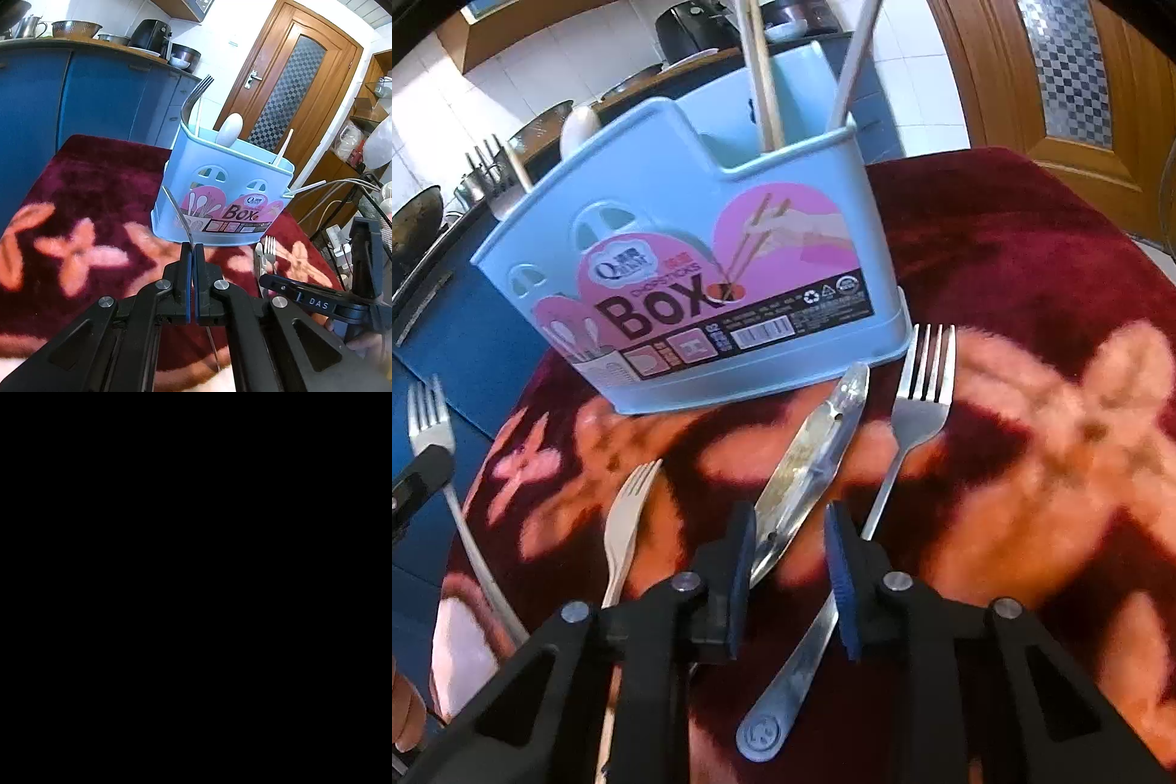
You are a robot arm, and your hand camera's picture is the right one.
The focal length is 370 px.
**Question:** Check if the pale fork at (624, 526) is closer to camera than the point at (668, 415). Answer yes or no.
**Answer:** yes

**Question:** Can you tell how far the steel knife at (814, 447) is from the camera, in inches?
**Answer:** 5.7

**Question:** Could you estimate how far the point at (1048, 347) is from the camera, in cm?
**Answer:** 13.8

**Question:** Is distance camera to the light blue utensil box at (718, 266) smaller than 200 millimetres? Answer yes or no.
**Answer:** yes

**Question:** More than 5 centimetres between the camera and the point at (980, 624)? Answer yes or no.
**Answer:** yes

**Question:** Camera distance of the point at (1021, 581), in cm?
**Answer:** 8.4

